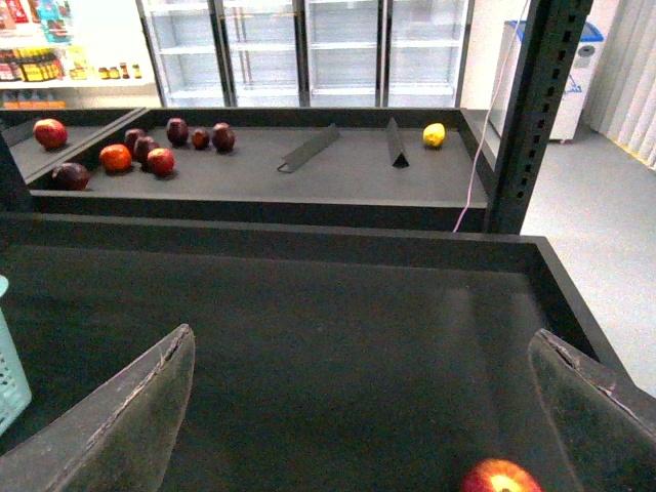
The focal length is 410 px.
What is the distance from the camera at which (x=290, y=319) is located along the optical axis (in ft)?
2.241

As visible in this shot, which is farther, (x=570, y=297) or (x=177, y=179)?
(x=177, y=179)

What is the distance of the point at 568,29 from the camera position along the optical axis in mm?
560

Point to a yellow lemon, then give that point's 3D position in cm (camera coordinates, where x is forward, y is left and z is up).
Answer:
[434,134], at (126.1, -32.7, 36.0)

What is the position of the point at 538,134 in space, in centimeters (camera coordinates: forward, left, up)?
(64.7, -33.6, 18.6)

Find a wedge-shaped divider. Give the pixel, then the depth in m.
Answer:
(397,145), 1.214 m

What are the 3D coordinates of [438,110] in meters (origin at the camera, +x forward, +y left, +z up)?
(1.402, -0.379, 0.486)

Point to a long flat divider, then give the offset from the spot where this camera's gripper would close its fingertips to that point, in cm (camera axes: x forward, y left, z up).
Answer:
(309, 151), offset (115.8, 6.7, 33.0)

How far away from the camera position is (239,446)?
49.9cm

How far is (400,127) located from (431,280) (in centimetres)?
84.1

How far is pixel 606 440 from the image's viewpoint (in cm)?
7.7

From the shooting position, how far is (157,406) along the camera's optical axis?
0.263 ft

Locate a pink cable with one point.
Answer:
(482, 134)

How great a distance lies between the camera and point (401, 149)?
1.178 meters

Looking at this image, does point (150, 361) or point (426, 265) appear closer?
point (150, 361)

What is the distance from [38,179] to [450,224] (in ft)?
3.406

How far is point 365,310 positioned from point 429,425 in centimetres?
22.8

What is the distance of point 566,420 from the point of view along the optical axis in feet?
0.285

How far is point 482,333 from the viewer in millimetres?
650

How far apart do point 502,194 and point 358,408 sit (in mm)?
460

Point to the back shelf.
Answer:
(349, 179)

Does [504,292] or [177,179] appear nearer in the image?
[504,292]

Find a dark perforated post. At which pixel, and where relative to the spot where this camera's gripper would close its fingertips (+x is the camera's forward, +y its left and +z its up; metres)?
(534,103), offset (0.520, -0.308, 0.249)
